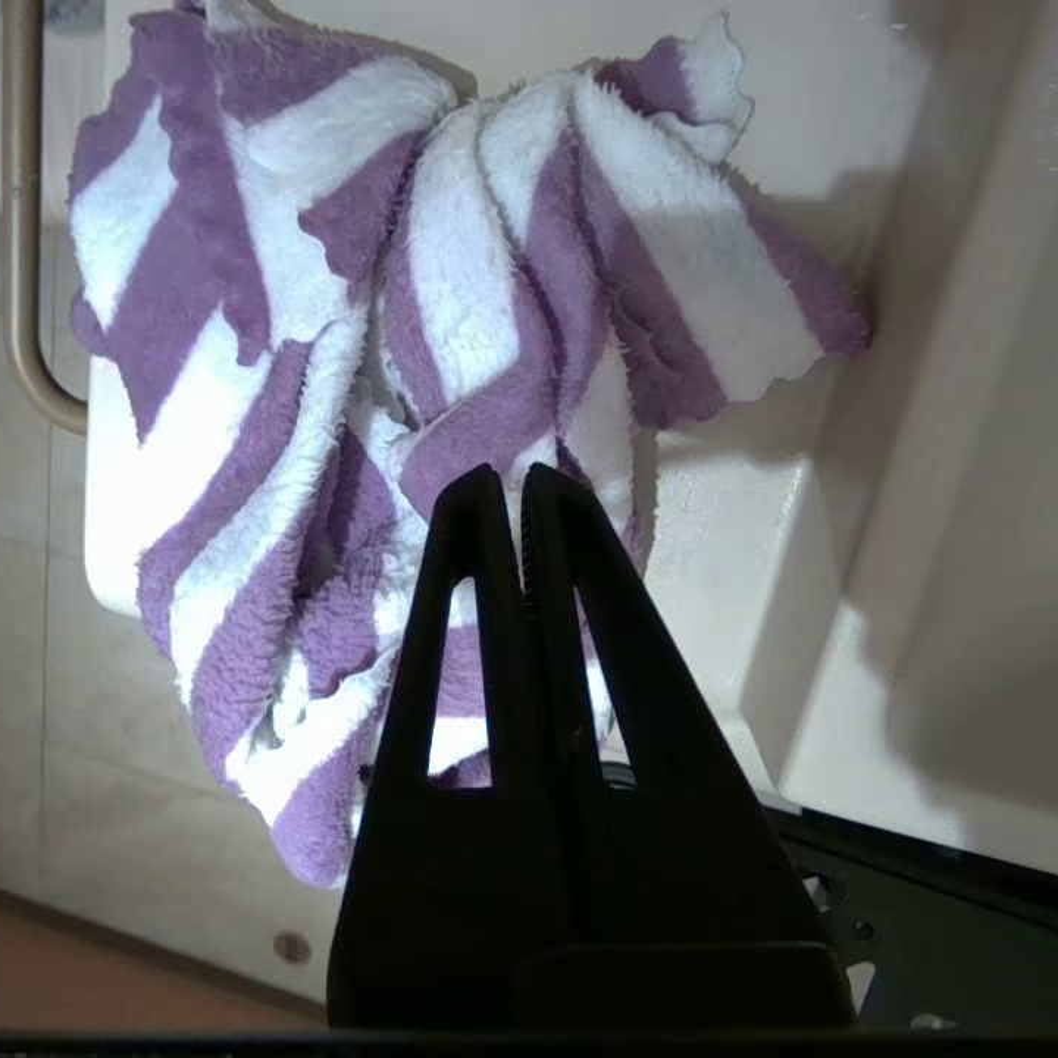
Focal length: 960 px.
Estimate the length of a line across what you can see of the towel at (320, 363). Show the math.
Real span ≈ 22.7 cm
Edges: (94, 594), (618, 59)
Span in pixels = √((618 − 94)² + (594 − 59)²) = 749 px
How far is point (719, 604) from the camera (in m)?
0.261
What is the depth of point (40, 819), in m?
1.525
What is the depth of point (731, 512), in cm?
25.4
